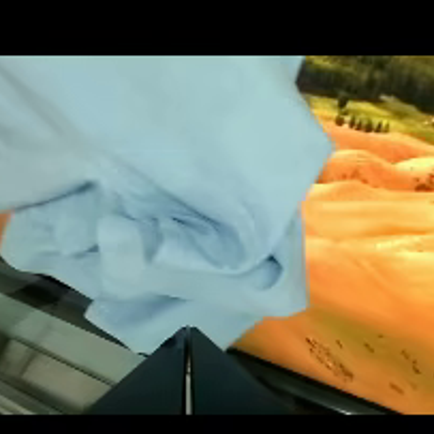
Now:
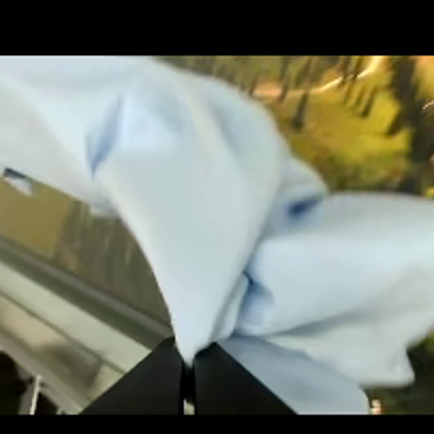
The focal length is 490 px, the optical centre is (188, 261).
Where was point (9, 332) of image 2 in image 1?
out of view
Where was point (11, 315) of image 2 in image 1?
out of view
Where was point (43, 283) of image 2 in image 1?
out of view
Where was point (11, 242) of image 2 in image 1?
out of view
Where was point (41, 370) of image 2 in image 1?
out of view
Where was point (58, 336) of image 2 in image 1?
out of view
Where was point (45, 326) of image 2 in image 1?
out of view
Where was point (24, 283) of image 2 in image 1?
out of view
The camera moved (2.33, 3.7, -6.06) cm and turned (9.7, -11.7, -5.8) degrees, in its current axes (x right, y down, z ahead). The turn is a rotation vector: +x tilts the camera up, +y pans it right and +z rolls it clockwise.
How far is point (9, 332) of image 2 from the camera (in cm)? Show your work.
Match in image 1: out of view, so can't triangulate
Depth ≈ 68.4 cm
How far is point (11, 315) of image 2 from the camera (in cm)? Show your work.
Match in image 1: out of view, so can't triangulate
Depth ≈ 68.4 cm
